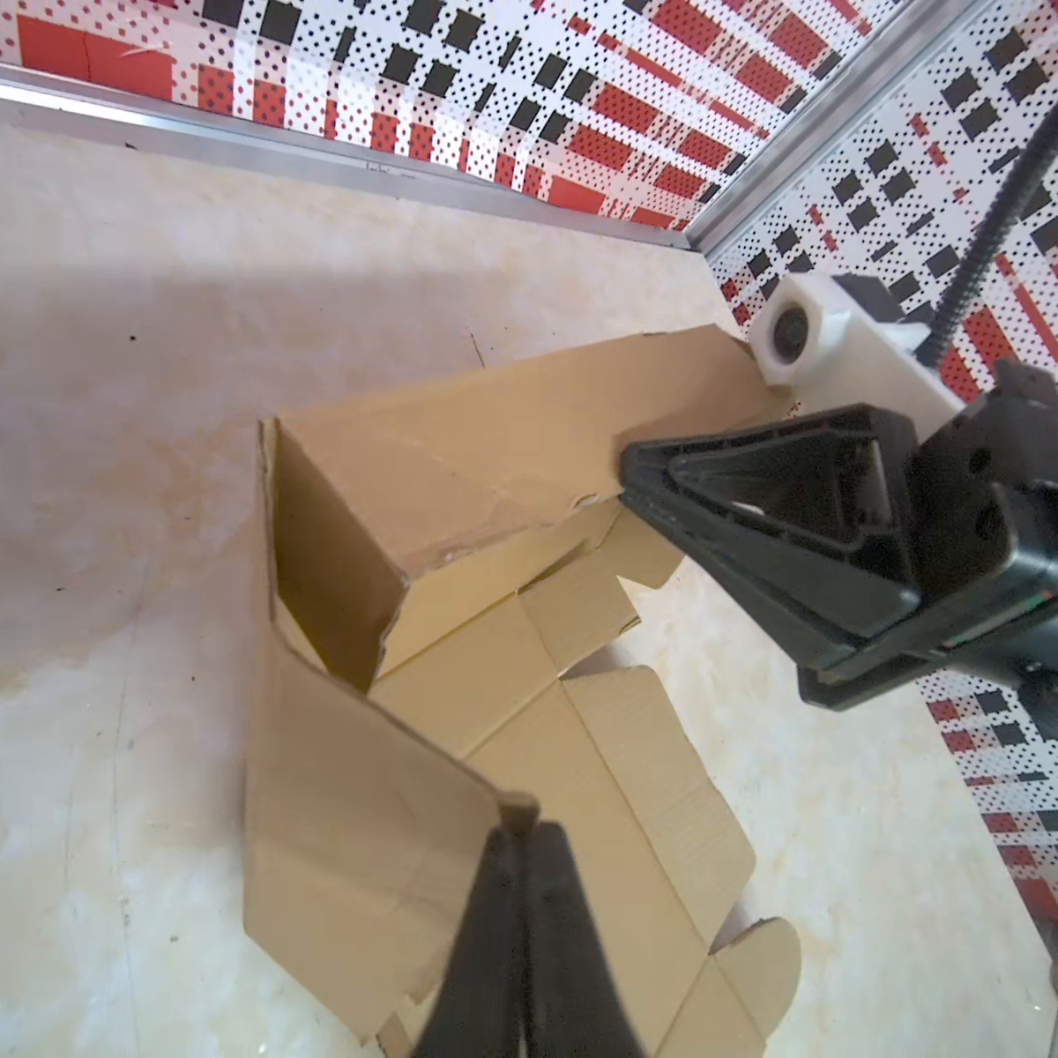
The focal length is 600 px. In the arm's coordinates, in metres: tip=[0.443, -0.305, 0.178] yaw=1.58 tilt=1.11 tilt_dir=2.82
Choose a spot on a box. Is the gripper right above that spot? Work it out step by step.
Box: pixel (455, 541)
Where the gripper would land: (261, 892)
Offset right in the picture ~ -0.007 m, ignoring height (the point only appears right of the landing spot because of the viewpoint)
Offset up in the picture ~ 0.060 m
Picture right, in the arm's axes = (cos(yaw), sin(yaw)) = (cos(1.58), sin(1.58)) = (-0.009, 1.000)
Picture up, in the arm's axes = (-sin(yaw), cos(yaw)) = (-1.000, -0.009)
Move = offset right * picture right + offset up * picture up = -0.007 * (-0.009, 1.000) + 0.060 * (-1.000, -0.009) = (-0.060, -0.008) m
Goal = tip + move = (0.443, -0.305) + (-0.060, -0.008) = (0.383, -0.313) m
Length of the move = sqrt((-0.060)**2 + (-0.008)**2) = 0.061 m
Lined up (within 0.02 m)? 0.061 >= 0.02, so no
